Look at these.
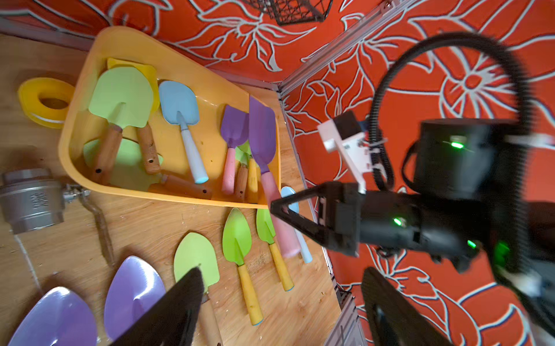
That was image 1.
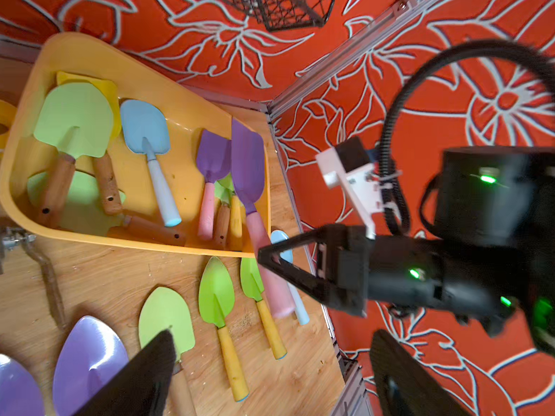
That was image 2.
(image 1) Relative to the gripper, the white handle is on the left.
